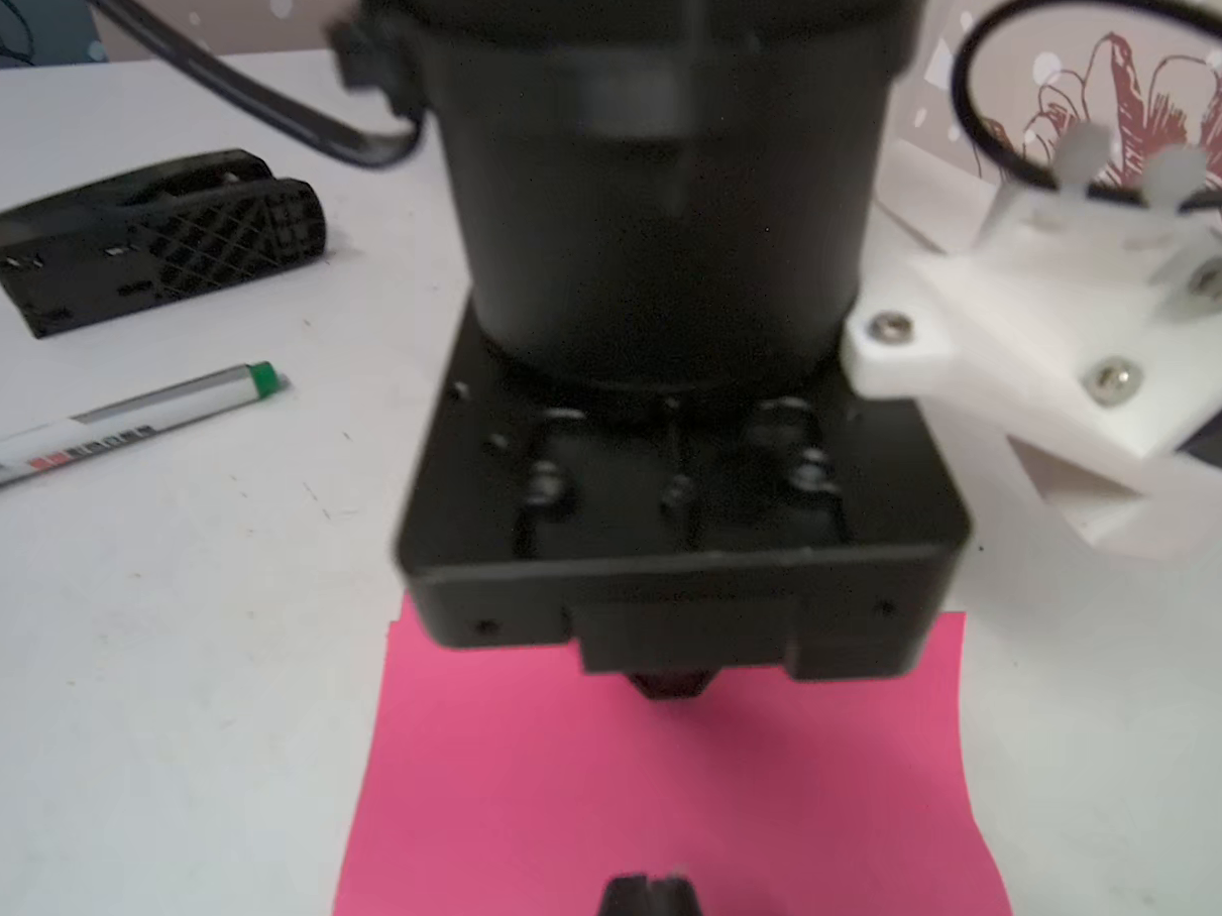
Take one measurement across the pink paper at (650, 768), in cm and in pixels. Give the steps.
True span ≈ 14.8 cm
Edge pixels: (367, 775), (961, 762)
Span in the image = √((961 - 367)² + (775 - 762)²) = 594 px
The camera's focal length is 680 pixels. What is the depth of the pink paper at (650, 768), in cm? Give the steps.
Distance from the camera = focal length × true span / span in the image = 680 × 14.8 / 594 = 16.9 cm
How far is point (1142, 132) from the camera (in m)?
0.455
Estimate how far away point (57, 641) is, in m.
0.161
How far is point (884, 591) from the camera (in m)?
0.076
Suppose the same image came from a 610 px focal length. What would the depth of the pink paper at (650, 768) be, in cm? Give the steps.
Distance from the camera = focal length × true span / span in the image = 610 × 14.8 / 594 = 15.2 cm
